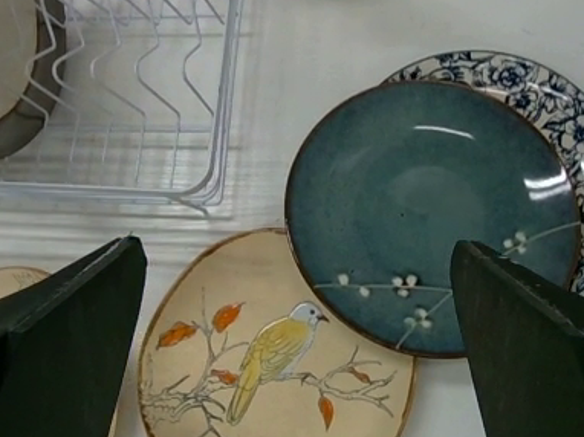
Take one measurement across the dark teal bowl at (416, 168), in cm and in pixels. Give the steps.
Actual size ≈ 21.1 cm
Edge pixels: (314, 291), (540, 134)
Size in pixels = √((540 − 314)² + (291 − 134)²) = 275 px
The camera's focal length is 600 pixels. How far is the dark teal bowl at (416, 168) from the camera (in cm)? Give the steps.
Depth = focal length × actual size ÷ size in pixels = 600 × 21.1 ÷ 275 = 46.0 cm
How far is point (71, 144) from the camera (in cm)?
53.3
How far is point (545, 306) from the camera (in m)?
0.096
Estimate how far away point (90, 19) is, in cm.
57.1
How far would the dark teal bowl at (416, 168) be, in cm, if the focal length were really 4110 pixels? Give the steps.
Depth = focal length × actual size ÷ size in pixels = 4110 × 21.1 ÷ 275 = 315.3 cm
